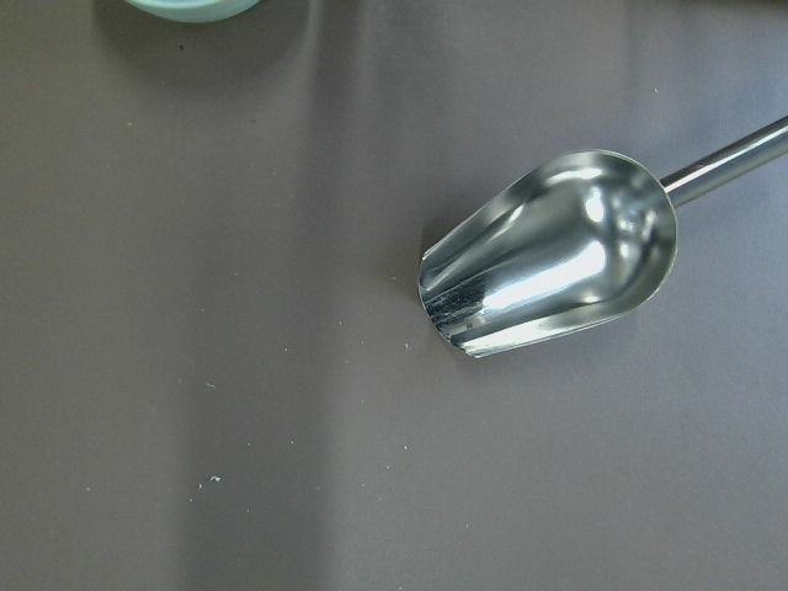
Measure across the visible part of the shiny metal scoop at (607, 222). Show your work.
True size ≈ 9.3 cm
Endpoints: (587, 152), (632, 308)
Apparent size = sqrt((632 - 587)^2 + (308 - 152)^2) = 162 px
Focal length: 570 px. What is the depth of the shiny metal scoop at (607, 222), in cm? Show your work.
Depth = focal length * true size / apparent size = 570 * 9.3 / 162 = 32.7 cm
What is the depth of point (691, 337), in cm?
35.8
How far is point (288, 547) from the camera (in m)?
0.35
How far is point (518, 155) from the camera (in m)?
0.36
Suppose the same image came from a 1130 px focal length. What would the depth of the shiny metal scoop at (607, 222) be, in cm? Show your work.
Depth = focal length * true size / apparent size = 1130 * 9.3 / 162 = 64.9 cm
